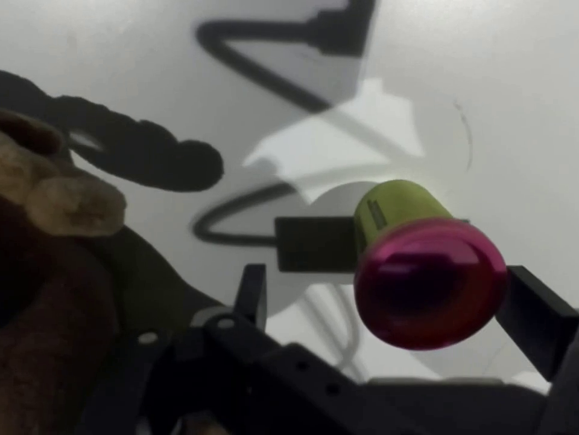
Prompt: How much depth separates pixel (505, 402) from the pink lid seen at (430, 283), in centimeters? Return JSON.
Response: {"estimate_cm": 5.9}

Prompt: I'd like the distance from the camera to pixel (253, 161). Give it in centimeters. Return JSON.
Response: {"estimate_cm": 18.7}

Prompt: Tell me the distance from the viewpoint to pixel (199, 249). Give it in centimeters. Return JSON.
Response: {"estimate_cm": 20.6}

Prompt: how far away is pixel (195, 50) from the camera in this shot
Give it in centimeters. Return JSON.
Response: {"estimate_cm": 16.7}

Prompt: depth check: pixel (232, 251) vs pixel (93, 340), which is farther
Return JSON.
Response: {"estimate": "pixel (232, 251)"}

Prompt: What's the distance from my viewpoint to pixel (505, 213), in centimeters? Return JSON.
Response: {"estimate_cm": 19.8}

Prompt: Between the pink lid seen at (430, 283) and pixel (195, 50), what's the distance, in centimeters? Return JSON.
Response: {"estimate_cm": 12.0}

